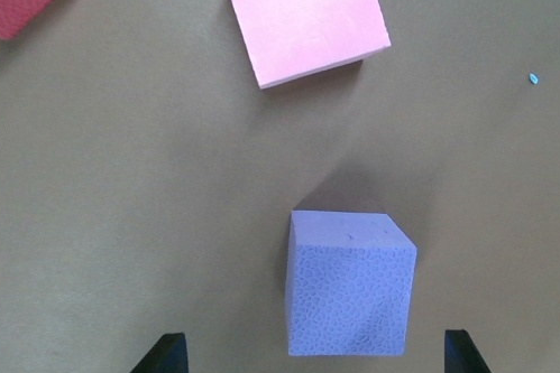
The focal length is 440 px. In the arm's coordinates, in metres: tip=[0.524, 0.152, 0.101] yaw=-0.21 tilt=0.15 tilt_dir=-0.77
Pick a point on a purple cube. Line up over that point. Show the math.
Purple cube: at (350, 282)
Where the gripper would land: (308, 283)
Offset right in the image ≈ 0.021 m
Offset up in the image ≈ -0.001 m
Image right, in the arm's axes = (cos(yaw), sin(yaw)) = (cos(-0.21), sin(-0.21)) = (0.978, -0.208)
Image up, in the arm's axes = (-sin(yaw), cos(yaw)) = (0.208, 0.978)
Move = offset right * image right + offset up * image up = 0.021 * (0.978, -0.208) + (-0.001) * (0.208, 0.978) = (0.020, -0.005) m
Target = tip + move = (0.524, 0.152) + (0.020, -0.005) = (0.544, 0.147) m
Distance to move = sqrt(0.020^2 + (-0.005)^2) = 0.021 m
Lined up to begin with (within 0.02 m)? 0.021 >= 0.02, so no
